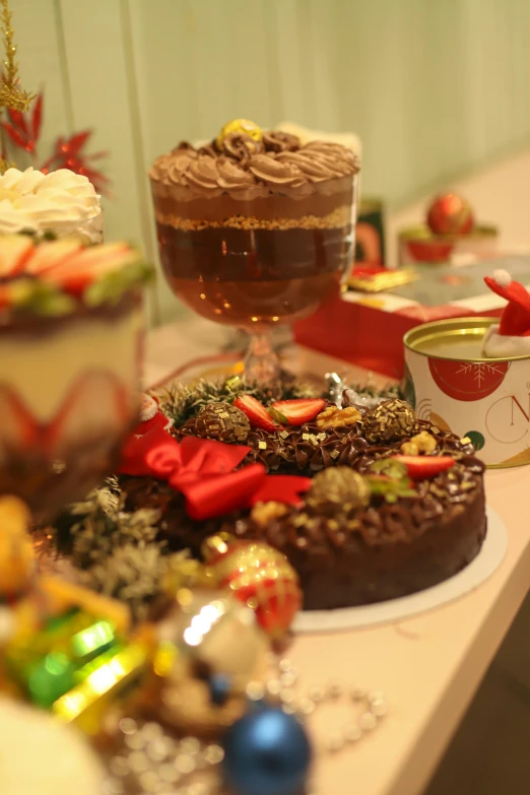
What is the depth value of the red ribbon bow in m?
approximately 0.866 m

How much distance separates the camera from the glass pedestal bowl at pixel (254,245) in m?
approximately 1.072 m

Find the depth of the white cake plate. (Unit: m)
approximately 0.828 m

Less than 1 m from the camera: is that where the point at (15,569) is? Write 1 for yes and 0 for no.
1

